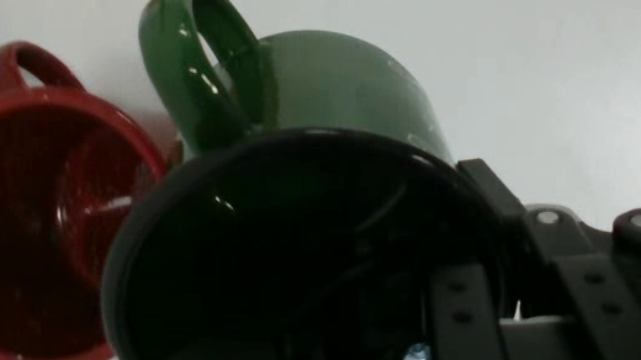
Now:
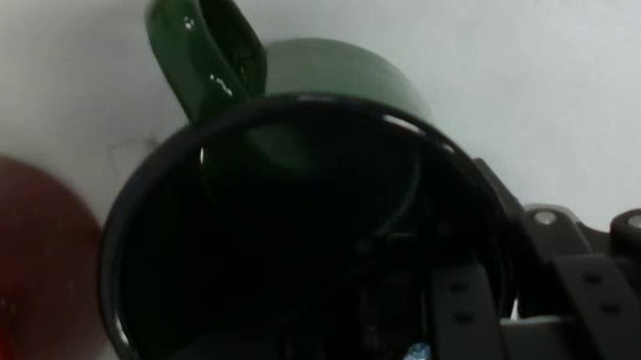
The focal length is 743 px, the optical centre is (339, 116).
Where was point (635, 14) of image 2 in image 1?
[636, 72]
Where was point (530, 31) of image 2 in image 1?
[556, 76]
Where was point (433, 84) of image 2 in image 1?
[480, 106]
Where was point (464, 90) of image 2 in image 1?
[503, 113]
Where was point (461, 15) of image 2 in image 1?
[506, 59]
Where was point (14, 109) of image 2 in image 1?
hidden
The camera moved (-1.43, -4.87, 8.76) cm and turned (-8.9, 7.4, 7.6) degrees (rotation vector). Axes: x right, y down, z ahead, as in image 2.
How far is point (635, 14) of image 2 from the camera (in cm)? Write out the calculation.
In image 1: (636, 72)
Lens distortion: small
Without the rotation = (636, 72) rotated by (8.9, -7.4, -7.6) degrees = (520, -74)
Disparity in x = 520 - 635 = -115 px
Pixels from centre = 520 - 339 = 181 px
Depth = (focal length * move right - pixels from centre * move ahead) / disparity = (743 * (-1.43) - 181 * 8.76) / (-115) = (-1062.49 - 1585.56) / (-115) = -2648.05 / (-115) = 23.0 cm
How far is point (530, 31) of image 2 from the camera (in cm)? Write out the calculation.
In image 1: (556, 76)
Lens distortion: small
Without the rotation = (556, 76) rotated by (8.9, -7.4, -7.6) degrees = (444, -61)
Disparity in y = -61 - 31 = -92 px
Pixels from centre = -61 - 116 = -177 px
Depth = (focal length * move down - pixels from centre * move ahead) / disparity = (743 * (-4.87) - (-177) * 8.76) / (-92) = (-3618.41 - (-1550.52)) / (-92) = -2067.89 / (-92) = 22.5 cm
